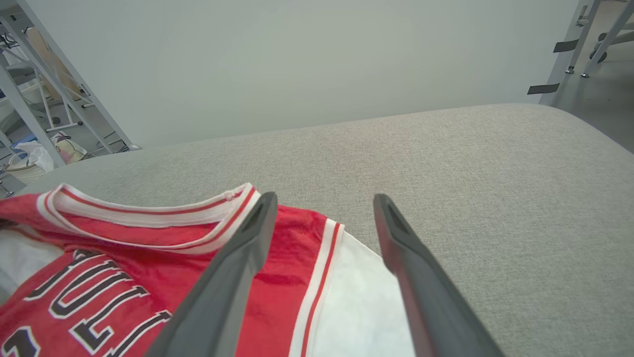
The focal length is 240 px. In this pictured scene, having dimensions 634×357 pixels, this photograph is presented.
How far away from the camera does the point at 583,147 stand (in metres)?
0.289

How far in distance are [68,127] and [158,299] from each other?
100.52 inches

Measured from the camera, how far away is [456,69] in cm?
53.0

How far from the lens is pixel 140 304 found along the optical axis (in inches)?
7.61

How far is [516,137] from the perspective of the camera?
0.316 meters

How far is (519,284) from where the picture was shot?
0.185 meters

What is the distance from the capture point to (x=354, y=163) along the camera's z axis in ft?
1.056

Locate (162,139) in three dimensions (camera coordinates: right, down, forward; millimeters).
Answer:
(-490, -122, 766)

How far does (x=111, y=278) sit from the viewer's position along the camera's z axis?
201mm

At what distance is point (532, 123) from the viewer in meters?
0.339

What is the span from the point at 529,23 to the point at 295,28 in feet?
1.518

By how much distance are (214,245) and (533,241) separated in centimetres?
27.3

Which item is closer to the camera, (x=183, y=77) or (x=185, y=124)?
(x=183, y=77)

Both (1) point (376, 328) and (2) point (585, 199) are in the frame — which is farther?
(2) point (585, 199)

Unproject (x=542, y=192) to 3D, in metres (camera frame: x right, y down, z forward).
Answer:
(0.231, 0.015, 0.243)

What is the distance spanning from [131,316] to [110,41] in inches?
26.62

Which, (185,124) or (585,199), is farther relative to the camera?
(185,124)

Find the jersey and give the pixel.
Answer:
(149, 258)
